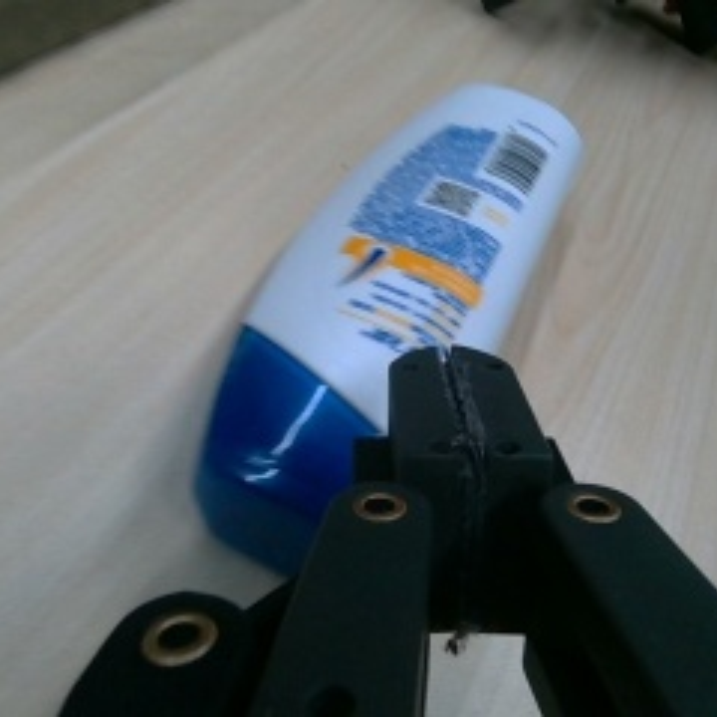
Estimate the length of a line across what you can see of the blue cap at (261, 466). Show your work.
Physical size ≈ 4.1 cm
Opposite edges: (221, 539), (313, 375)
Size in the image = √((313 - 221)² + (539 - 375)²) = 188 px
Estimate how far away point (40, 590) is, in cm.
12.6
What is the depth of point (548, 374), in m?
0.194
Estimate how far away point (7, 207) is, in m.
0.179
